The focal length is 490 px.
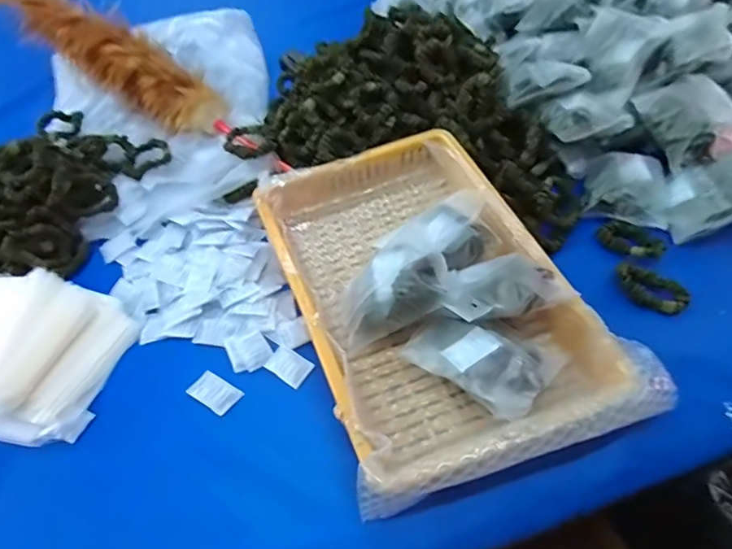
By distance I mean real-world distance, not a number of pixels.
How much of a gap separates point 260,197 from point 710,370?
1.711 ft

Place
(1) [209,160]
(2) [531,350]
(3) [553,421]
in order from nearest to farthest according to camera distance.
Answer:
(3) [553,421]
(2) [531,350]
(1) [209,160]

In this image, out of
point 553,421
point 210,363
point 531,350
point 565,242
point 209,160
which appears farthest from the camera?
point 209,160

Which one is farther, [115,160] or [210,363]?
[115,160]

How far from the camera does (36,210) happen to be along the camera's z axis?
60.1cm

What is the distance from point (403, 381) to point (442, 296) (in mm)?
95

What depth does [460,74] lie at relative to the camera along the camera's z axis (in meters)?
0.72

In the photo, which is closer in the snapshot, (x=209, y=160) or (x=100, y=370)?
(x=100, y=370)

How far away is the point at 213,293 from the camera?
0.56 metres

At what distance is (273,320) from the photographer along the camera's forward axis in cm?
54.2

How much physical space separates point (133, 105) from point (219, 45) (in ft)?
0.72

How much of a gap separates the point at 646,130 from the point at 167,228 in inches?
25.35

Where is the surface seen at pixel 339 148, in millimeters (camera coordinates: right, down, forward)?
(-37, -163, 657)

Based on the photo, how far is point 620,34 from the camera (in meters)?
0.70

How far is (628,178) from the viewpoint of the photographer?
2.092 feet

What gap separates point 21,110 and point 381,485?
0.99 metres

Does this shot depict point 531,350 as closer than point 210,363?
Yes

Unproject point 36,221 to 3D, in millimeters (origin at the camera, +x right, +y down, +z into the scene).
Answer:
(-419, -66, 603)

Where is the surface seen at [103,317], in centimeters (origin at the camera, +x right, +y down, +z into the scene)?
(-30.1, 5.0, 53.9)

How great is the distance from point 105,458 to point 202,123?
50.3 cm

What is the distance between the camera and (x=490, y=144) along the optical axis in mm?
682

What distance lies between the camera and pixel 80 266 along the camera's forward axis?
61.7 centimetres

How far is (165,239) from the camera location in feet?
2.09
